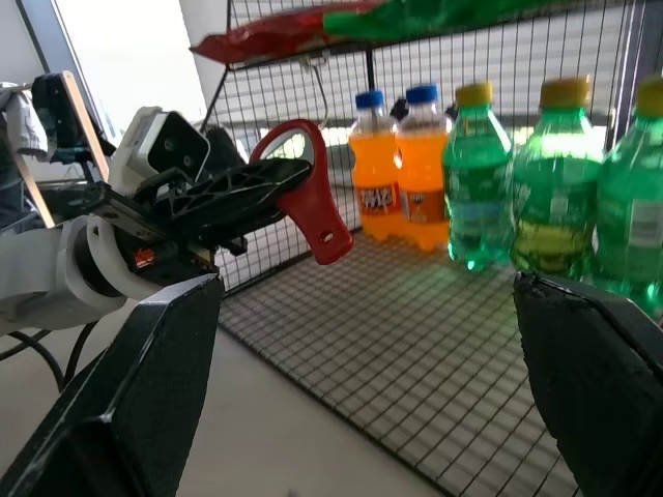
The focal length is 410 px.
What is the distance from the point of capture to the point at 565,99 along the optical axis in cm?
27.8

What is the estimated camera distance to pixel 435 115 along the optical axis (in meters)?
0.384

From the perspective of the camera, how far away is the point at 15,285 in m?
0.238

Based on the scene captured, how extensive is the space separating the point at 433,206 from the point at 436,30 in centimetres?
22.4

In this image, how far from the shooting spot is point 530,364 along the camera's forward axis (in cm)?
9.1

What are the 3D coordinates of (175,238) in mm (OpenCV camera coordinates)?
(-84, -5, 226)

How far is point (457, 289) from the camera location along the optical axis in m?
0.359

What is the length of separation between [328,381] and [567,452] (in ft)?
0.712

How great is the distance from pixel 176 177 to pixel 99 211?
0.049 m

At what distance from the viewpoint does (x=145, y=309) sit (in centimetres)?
7.6

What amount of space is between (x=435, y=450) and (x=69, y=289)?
0.226 metres

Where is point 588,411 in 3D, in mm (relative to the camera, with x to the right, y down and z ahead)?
(45, 28, 70)

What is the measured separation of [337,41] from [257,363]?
23.1cm

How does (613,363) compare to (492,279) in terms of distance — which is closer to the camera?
(613,363)

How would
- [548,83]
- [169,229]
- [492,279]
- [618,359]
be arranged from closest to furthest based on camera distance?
1. [618,359]
2. [169,229]
3. [548,83]
4. [492,279]

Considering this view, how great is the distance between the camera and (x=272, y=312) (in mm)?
372

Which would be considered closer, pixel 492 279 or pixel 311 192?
pixel 311 192

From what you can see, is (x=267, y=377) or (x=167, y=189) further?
(x=267, y=377)

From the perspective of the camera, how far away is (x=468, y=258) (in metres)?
0.377

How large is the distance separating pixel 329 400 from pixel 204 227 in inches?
5.41

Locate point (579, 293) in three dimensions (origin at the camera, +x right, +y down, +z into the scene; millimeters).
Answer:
(48, 9, 78)

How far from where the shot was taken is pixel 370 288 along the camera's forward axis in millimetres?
381

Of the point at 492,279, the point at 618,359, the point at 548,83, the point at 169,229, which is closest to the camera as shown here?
the point at 618,359
